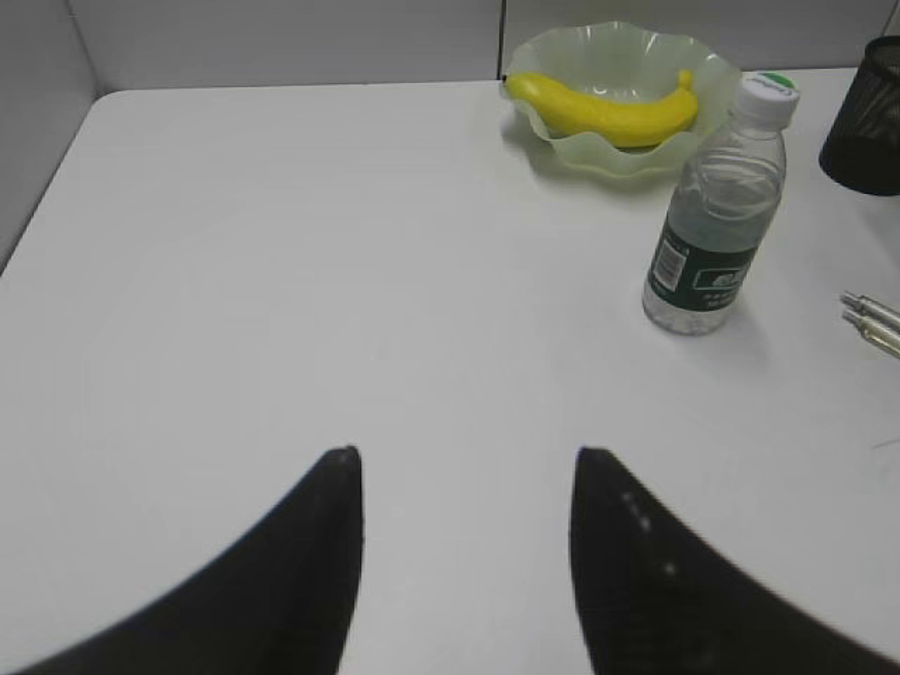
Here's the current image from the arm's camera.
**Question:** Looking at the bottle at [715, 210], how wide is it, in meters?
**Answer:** 0.056 m

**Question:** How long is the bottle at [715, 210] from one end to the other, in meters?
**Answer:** 0.170 m

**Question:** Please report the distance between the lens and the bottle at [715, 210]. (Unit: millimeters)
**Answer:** 399 mm

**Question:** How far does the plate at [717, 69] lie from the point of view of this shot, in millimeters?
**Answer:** 632 mm

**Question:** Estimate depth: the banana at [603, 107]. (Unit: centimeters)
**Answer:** 59.6 cm

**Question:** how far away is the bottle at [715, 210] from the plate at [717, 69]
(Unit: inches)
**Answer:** 11.7 in

